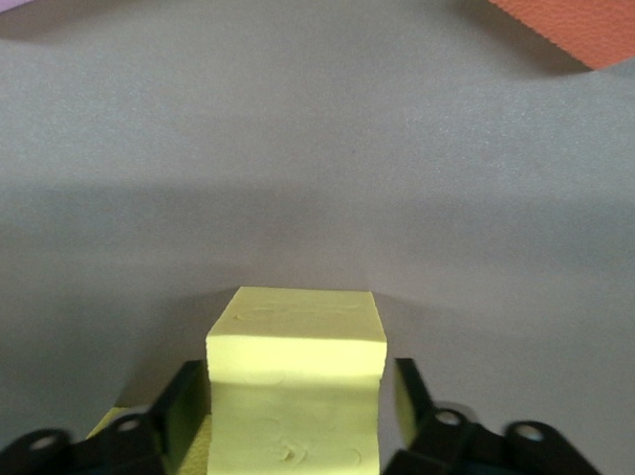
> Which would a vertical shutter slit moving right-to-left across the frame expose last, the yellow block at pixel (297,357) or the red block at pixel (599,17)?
the yellow block
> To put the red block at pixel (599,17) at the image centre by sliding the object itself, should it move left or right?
left
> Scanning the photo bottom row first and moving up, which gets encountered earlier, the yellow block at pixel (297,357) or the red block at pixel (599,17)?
the yellow block
